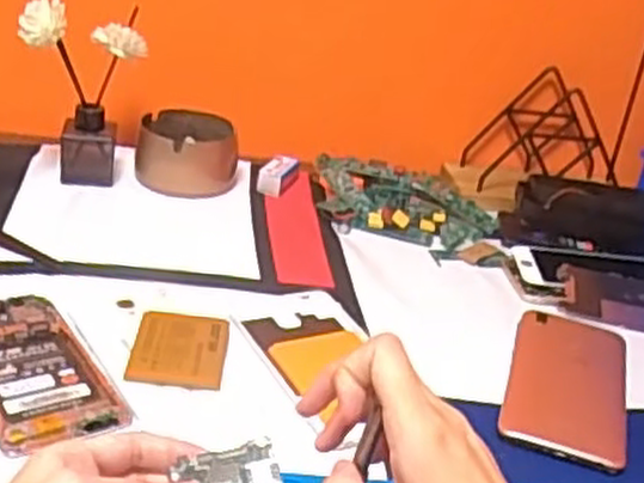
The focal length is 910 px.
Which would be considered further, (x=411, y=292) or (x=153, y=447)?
(x=411, y=292)

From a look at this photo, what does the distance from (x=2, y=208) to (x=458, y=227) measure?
368mm

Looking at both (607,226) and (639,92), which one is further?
(639,92)

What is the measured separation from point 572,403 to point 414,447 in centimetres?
25.6

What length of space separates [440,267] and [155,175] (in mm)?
252

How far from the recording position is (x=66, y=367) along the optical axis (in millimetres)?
533

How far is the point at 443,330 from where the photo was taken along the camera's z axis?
0.633 meters

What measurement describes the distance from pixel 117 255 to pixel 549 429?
1.099 feet

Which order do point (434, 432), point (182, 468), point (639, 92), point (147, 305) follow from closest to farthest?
point (434, 432) → point (182, 468) → point (147, 305) → point (639, 92)

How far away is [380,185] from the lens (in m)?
0.808

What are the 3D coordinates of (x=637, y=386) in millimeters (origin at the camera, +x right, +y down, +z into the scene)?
(208, 96, 601)

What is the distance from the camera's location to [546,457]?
52.7 centimetres

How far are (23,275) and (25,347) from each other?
0.091 metres

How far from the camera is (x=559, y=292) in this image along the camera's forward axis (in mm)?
701

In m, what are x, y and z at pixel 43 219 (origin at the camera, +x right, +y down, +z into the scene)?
(-0.213, -0.017, 0.701)

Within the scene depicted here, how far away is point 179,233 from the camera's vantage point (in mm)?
724

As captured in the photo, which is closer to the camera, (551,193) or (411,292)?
(411,292)

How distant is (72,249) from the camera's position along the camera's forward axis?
673 mm

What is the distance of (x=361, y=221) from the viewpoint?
76.6 cm

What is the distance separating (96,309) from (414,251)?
0.270 metres

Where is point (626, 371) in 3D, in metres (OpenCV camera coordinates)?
(0.206, 0.088, 0.616)

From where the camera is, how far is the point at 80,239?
0.687m

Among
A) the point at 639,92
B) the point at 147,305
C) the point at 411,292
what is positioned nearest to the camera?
the point at 147,305
